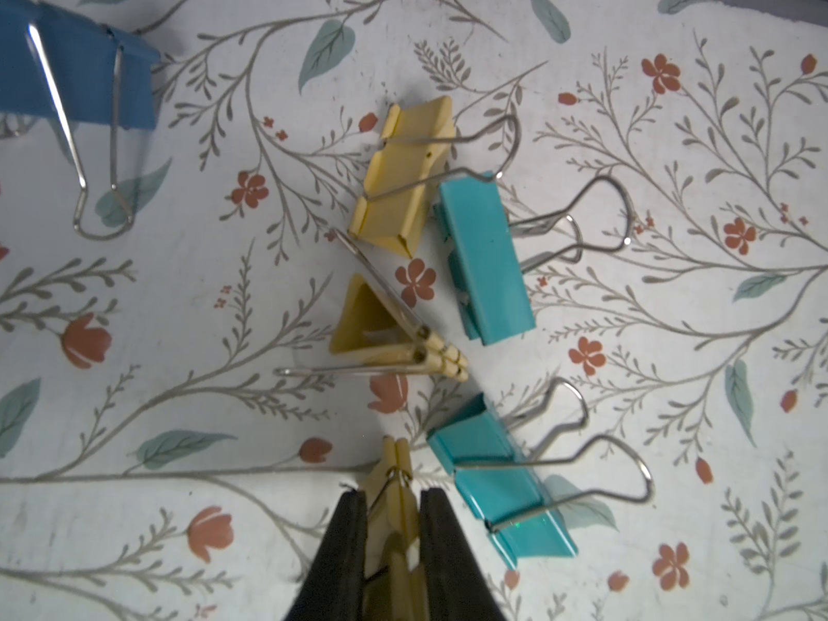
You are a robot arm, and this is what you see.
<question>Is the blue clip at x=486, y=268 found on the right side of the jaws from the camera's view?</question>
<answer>Yep.</answer>
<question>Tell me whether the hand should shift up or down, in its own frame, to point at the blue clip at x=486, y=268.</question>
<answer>up</answer>
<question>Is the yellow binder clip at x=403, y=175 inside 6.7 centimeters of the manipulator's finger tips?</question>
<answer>Nope.</answer>
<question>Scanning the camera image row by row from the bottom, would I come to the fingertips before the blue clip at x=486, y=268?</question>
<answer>Yep.</answer>
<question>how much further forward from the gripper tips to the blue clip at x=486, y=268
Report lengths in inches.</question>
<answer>1.7</answer>
